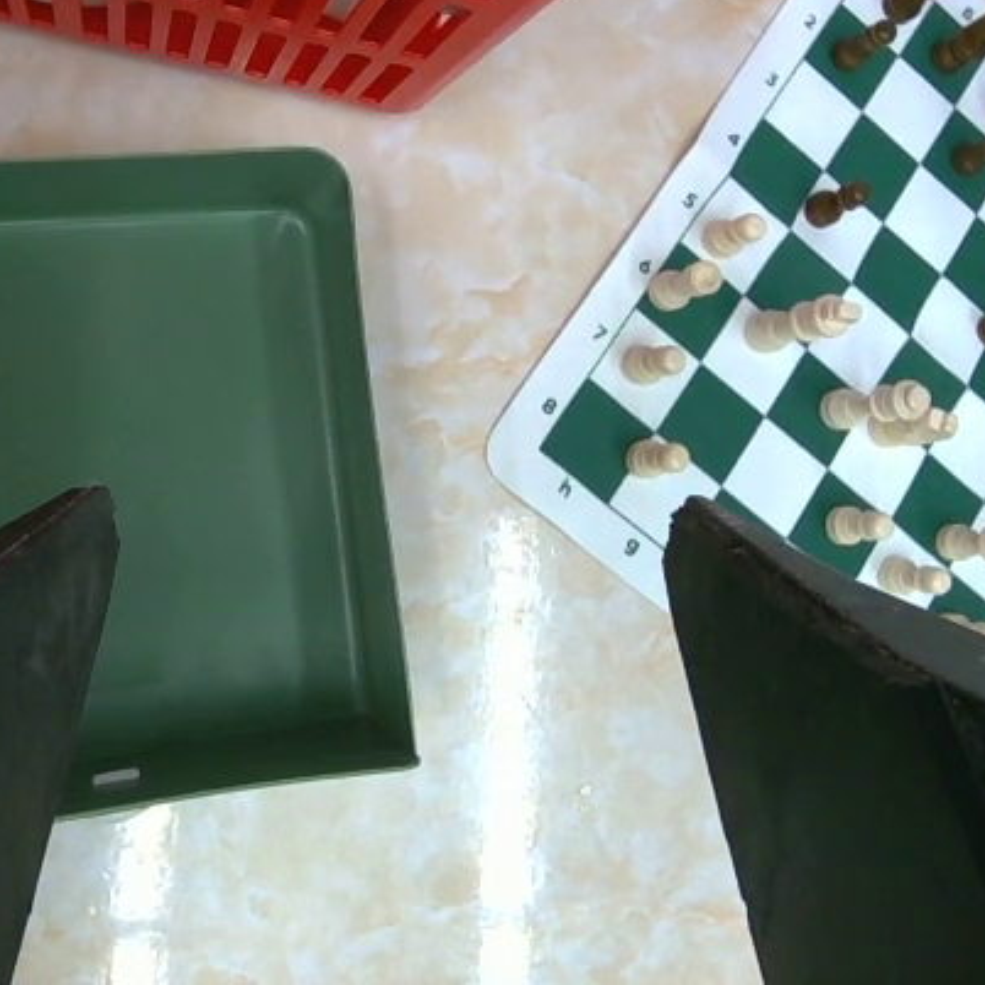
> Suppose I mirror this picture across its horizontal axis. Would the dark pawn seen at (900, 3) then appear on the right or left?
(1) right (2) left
(1)
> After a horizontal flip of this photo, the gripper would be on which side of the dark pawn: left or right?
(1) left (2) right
(2)
